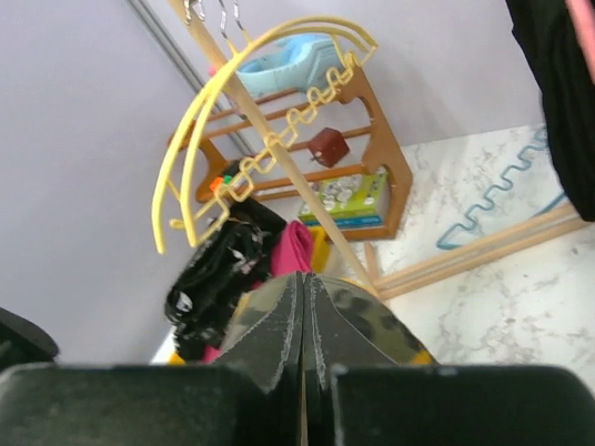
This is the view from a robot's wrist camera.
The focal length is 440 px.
How far does the surface at 427,34 lie from the point of view of this shot?
(a) 406 millimeters
(b) 846 millimeters
(b)
Say whether the surface at 520,138 sits closer to the lens than the surface at 545,335 does.
(a) No
(b) Yes
(a)
Of the surface at 162,120 and the surface at 288,336, which lies nearer to the camera?
(a) the surface at 162,120
(b) the surface at 288,336
(b)
Let me know whether the surface at 422,141 is farther from the camera than 600 millimeters.
(a) No
(b) Yes
(b)
Let me know the depth of the surface at 485,38.
(a) 806 millimeters
(b) 1468 millimeters
(a)
